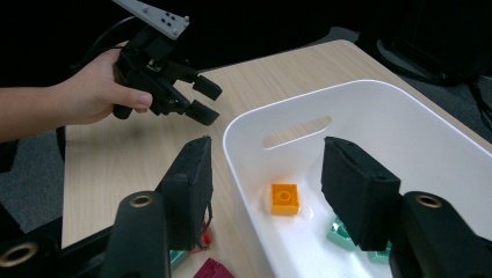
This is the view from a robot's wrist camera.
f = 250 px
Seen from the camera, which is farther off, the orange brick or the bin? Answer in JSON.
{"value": "orange brick"}
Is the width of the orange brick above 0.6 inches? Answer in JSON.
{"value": true}
